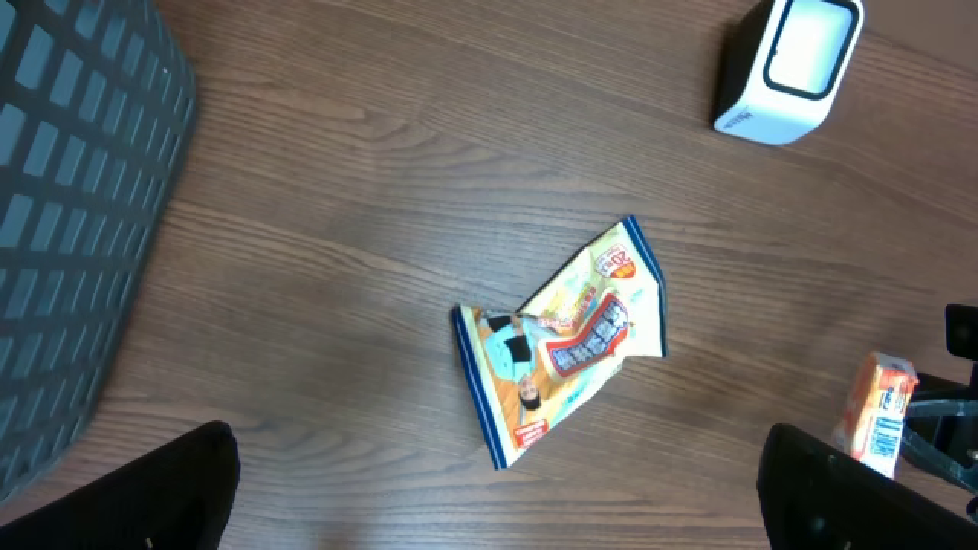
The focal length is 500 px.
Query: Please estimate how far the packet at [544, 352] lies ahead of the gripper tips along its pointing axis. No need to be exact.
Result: 27 centimeters
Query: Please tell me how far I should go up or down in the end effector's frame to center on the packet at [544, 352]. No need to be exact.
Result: down 17 centimeters
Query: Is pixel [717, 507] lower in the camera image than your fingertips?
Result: yes
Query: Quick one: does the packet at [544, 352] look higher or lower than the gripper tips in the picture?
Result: higher
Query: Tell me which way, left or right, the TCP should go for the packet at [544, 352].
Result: right
